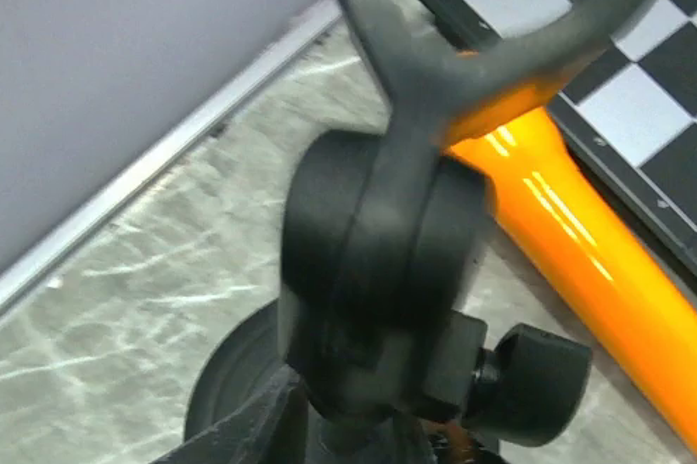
**How far left or right should I steer the arm to line up with the small knob at (532,373)? Answer in a sentence.**
The left/right displacement of the small knob at (532,373) relative to the tool tip is 3.5 cm right.

